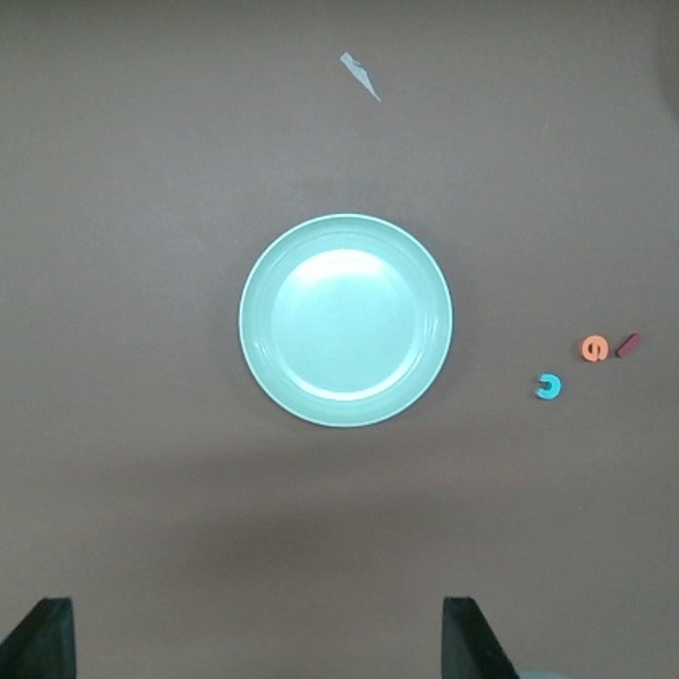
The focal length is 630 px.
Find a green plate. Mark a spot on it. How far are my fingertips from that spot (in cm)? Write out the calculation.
Where the fingertips would meet: pixel (260, 611), depth ≈ 16.4 cm
Green plate: pixel (346, 303), depth ≈ 59.3 cm
Ahead = object depth − fingertip depth = 59.3 − 16.4 = 42.9 cm
Right of the fingertips ≈ 5.5 cm
Down from the fingertips ≈ -13.1 cm
Total distance = √(ahead² + right² + down²) = √(42.9² + 5.5² + (-13.1)²) = 45.2 cm
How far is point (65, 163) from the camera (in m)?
0.583
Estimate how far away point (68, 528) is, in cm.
62.3
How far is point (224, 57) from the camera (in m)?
0.573
